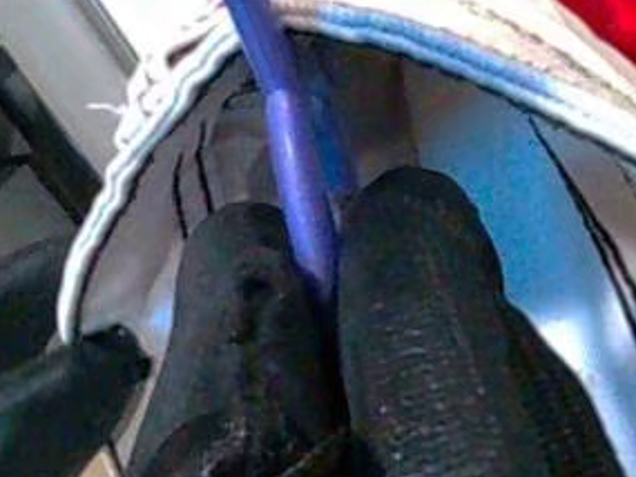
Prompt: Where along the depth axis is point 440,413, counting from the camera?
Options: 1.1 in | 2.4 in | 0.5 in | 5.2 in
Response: 2.4 in

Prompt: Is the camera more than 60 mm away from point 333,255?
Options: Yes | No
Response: Yes

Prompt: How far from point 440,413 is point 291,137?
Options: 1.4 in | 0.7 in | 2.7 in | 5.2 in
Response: 1.4 in

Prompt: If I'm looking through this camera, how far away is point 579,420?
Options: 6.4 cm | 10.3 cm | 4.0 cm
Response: 6.4 cm

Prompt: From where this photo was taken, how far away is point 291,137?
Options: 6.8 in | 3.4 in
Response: 3.4 in

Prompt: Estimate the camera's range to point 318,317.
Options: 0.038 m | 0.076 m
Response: 0.076 m

